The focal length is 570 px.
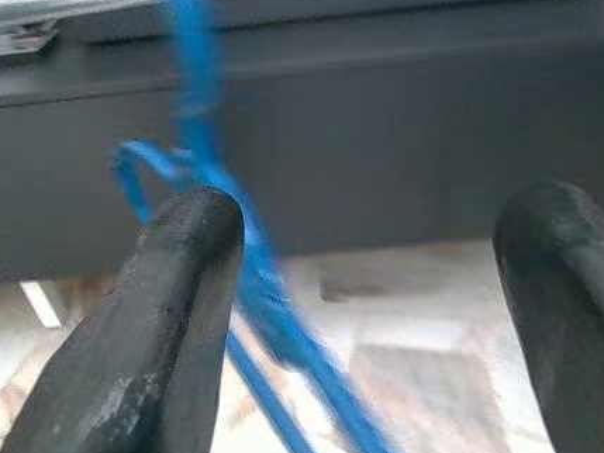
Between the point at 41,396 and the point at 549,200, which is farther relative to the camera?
the point at 549,200

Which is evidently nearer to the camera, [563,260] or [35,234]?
[563,260]

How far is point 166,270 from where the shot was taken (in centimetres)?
7.1

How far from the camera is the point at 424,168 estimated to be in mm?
803

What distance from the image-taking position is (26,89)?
0.776 m

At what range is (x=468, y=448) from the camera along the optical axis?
2.749 feet

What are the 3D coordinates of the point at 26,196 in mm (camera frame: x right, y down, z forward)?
(-416, -46, 861)

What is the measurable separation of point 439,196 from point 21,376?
79.4 centimetres

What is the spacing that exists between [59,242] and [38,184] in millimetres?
107

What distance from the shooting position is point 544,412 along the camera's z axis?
8.7cm

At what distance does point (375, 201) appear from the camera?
83.9cm

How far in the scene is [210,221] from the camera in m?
0.083

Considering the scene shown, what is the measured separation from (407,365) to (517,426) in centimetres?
19.5

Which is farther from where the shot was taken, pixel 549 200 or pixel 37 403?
pixel 549 200

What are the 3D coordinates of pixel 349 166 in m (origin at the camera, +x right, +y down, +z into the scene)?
(0.070, -0.086, 0.802)

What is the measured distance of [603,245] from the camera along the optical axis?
73 mm

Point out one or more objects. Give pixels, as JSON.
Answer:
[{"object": "blue hanger", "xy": [193, 94]}]

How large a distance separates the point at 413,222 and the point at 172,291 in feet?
2.672
